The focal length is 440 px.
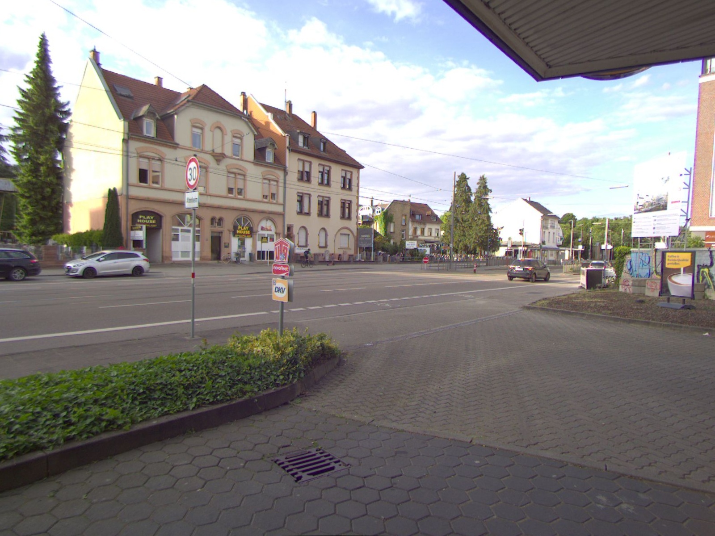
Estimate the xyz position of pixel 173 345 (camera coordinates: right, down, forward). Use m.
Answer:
(-3.17, 1.28, 7.42)

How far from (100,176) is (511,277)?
31.6m

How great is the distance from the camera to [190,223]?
121 ft

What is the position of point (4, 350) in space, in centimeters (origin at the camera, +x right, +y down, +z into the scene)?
(-549, 123, 659)

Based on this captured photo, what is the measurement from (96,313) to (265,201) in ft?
108

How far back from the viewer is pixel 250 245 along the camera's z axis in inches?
1631

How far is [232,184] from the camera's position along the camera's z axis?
39658mm

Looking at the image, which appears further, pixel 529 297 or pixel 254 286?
pixel 254 286

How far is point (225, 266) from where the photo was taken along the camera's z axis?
106 feet

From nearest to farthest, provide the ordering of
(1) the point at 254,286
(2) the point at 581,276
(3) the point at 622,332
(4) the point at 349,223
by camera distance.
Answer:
(3) the point at 622,332 → (1) the point at 254,286 → (2) the point at 581,276 → (4) the point at 349,223

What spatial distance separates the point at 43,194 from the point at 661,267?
45787mm

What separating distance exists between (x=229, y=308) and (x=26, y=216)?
36.7 metres

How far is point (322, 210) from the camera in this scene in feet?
162

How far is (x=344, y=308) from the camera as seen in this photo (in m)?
13.3

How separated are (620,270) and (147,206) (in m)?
31.7

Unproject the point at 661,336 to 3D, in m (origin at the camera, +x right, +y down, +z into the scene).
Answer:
(5.90, 1.27, 8.80)

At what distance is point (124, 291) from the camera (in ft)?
49.9

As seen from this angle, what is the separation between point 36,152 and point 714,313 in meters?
45.9

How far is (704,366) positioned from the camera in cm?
633

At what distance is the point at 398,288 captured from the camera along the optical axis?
19582 mm

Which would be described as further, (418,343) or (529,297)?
(529,297)

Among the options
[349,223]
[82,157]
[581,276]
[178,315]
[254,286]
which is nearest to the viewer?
[178,315]

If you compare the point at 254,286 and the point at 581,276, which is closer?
the point at 254,286
